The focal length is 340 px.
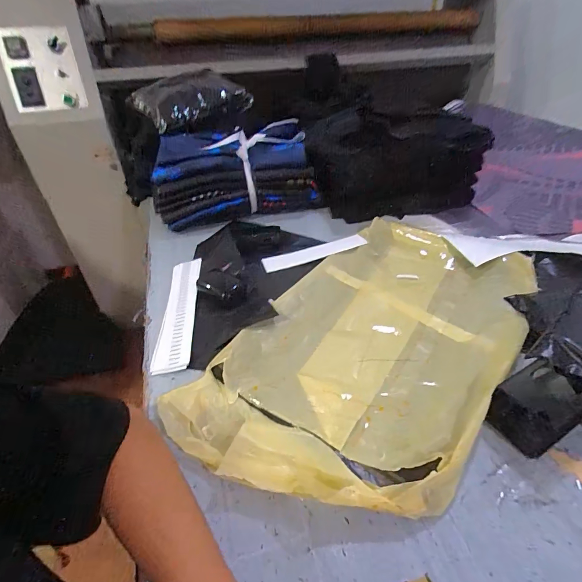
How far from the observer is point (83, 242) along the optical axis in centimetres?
131.2

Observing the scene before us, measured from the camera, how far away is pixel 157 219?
2.310ft

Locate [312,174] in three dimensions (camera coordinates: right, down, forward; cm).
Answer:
(4.6, -24.6, 72.5)

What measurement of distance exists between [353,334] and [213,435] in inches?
8.87

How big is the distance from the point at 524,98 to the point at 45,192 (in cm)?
171.0

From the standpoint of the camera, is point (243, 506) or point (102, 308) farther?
point (102, 308)

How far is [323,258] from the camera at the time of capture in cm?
62.1

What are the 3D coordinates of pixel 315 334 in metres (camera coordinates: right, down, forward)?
(0.034, 0.061, 0.482)

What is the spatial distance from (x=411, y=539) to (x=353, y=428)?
4.13 inches

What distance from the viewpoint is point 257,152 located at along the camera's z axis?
2.432ft

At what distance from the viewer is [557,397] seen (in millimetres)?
361

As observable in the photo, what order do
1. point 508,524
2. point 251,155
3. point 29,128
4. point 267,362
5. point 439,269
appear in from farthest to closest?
point 29,128 > point 251,155 > point 439,269 > point 267,362 > point 508,524

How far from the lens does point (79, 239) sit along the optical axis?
1.308 meters

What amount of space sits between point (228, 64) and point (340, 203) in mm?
749

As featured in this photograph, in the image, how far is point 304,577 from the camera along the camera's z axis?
10.89 inches

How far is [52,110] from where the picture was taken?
1.032 metres

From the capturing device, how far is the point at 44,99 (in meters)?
1.027

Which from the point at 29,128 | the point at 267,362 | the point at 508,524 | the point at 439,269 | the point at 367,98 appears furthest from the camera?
the point at 367,98

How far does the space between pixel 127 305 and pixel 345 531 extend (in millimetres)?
1359

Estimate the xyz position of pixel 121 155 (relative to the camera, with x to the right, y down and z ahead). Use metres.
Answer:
(-0.533, -0.427, 1.082)

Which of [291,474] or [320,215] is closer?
[291,474]

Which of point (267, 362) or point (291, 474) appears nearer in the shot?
point (291, 474)

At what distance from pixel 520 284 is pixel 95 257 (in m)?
1.376
